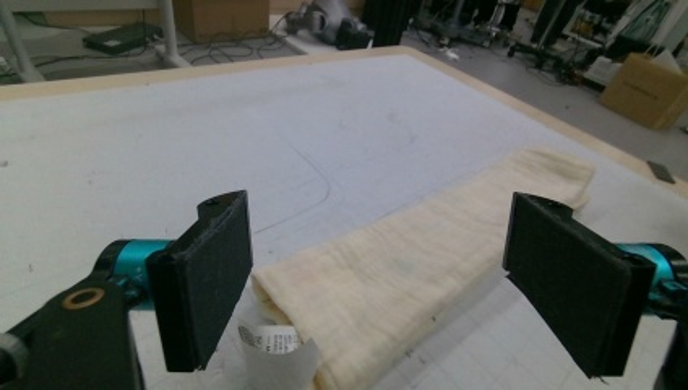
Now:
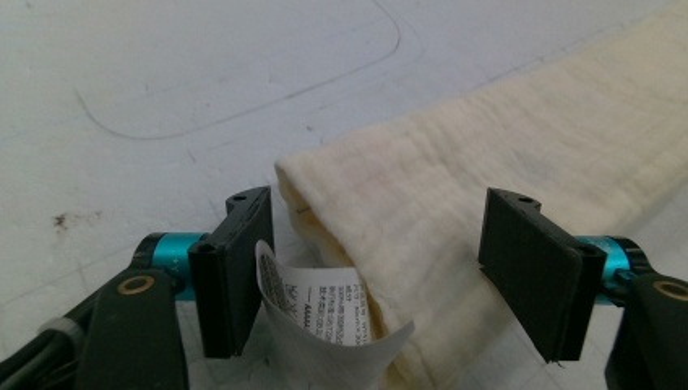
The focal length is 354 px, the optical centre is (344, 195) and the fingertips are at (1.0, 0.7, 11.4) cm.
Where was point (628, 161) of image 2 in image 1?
[454, 260]
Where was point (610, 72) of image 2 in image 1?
[454, 207]
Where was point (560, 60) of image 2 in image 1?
[425, 201]
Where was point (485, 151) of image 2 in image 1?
[375, 260]
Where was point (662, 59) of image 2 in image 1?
[488, 197]
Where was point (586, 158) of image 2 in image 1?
[432, 260]
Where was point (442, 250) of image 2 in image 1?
[347, 317]
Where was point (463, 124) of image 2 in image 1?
[362, 244]
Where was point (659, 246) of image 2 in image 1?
[489, 311]
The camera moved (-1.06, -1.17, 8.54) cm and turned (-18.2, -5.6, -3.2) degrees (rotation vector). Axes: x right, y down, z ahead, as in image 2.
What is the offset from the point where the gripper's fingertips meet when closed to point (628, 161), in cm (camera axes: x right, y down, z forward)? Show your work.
Match in image 1: (454, 260)
Lens distortion: small
Corrected for the turn = (454, 260) rotated by (18.2, 5.6, 3.2) degrees = (491, 154)
Parallax in x = 491 - 628 = -137 px
Pixels from centre = 491 - 344 = 147 px
Depth = (focal length · move right - pixels from centre · move ahead) / parallax = (354 · (-1.06) - 147 · 8.54) / (-137) = (-375.24 - 1255.38) / (-137) = -1630.62 / (-137) = 11.9 cm
Right of the camera ≈ 9.7 cm
Down from the camera ≈ -1.1 cm
From the fingertips = (right, down, depth) - fingertips = (9.7, -1.1, 11.9) - (1.0, 0.7, 11.4) = (8.7, -1.8, 0.5) cm
Would the fingertips close on that exact spot? no
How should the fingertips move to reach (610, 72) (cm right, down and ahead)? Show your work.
Match in image 1: (454, 207)
Lens distortion: small
Corrected for the turn = (454, 207) rotated by (18.2, 5.6, 3.2) degrees = (501, 98)
Parallax in x = 501 - 610 = -109 px
Pixels from centre = 501 - 344 = 157 px
Depth = (focal length · move right - pixels from centre · move ahead) / parallax = (354 · (-1.06) - 157 · 8.54) / (-109) = (-375.24 - 1340.78) / (-109) = -1716.02 / (-109) = 15.7 cm
Right of the camera ≈ 12.0 cm
Down from the camera ≈ -5.6 cm
From the fingertips = (right, down, depth) - fingertips = (12.0, -5.6, 15.7) - (1.0, 0.7, 11.4) = (11.0, -6.3, 4.3) cm
Would the fingertips close on that exact spot? no
